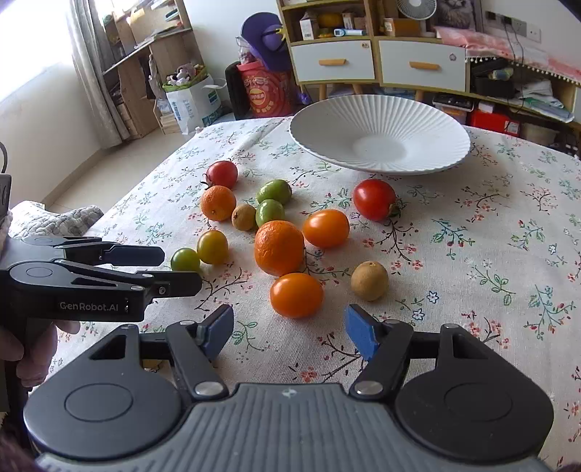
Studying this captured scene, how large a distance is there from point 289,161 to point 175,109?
1.466 metres

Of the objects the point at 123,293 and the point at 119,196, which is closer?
the point at 123,293

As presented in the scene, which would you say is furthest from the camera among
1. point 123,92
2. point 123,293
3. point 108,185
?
point 123,92

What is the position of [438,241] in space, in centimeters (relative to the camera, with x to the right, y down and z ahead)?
(12.3, -0.4, 19.8)

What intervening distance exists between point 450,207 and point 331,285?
5.51 inches

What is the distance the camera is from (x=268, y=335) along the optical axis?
0.176 metres

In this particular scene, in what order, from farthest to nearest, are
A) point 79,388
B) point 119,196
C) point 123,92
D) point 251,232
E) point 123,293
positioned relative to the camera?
point 123,92
point 119,196
point 251,232
point 123,293
point 79,388

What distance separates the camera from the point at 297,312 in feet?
0.555

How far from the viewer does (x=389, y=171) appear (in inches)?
8.00

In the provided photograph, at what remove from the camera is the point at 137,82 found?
1.604 metres

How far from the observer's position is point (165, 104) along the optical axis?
56.76 inches

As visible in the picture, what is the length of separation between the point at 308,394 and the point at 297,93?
1436mm

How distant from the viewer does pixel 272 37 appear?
0.982 m

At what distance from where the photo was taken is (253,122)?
0.457 m

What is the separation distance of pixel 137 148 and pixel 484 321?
84.94 inches

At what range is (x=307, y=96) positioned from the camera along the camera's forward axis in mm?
1169

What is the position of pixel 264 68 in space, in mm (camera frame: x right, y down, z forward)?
(-119, -883, 1123)

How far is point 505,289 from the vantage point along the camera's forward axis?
5.95 inches

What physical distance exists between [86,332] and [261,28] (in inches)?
53.99

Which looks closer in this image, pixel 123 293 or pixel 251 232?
pixel 123 293

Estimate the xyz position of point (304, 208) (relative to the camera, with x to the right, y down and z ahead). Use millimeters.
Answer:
(16, -37, 258)

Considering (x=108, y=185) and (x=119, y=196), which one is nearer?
(x=119, y=196)

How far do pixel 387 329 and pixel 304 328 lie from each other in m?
0.091
